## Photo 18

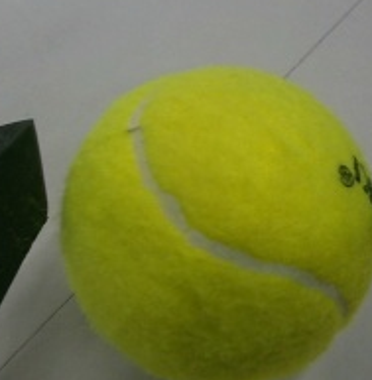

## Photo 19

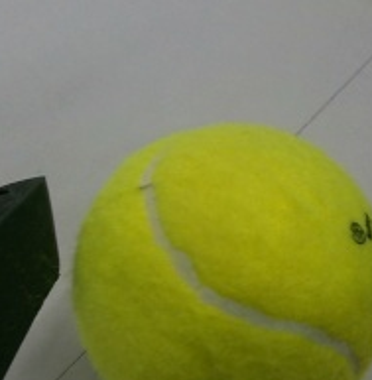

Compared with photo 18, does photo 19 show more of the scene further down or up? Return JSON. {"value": "up"}
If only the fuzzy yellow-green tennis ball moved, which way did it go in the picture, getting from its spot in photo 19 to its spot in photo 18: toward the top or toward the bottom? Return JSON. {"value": "toward the top"}
